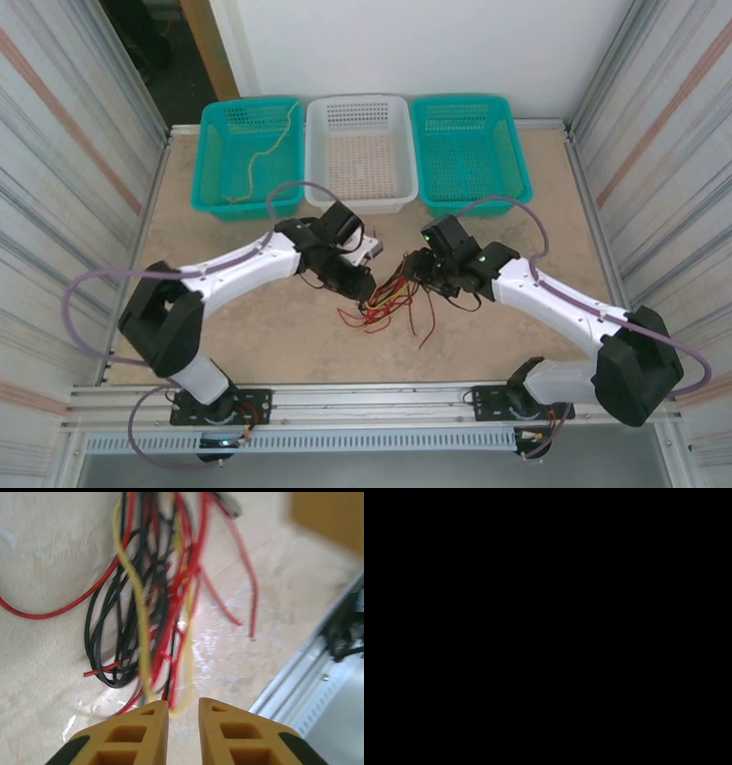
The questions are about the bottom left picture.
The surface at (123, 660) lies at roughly 17.3 cm from the camera.
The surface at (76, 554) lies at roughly 14.9 cm from the camera.
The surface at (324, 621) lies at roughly 30.2 cm from the camera.
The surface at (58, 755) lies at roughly 5.6 cm from the camera.
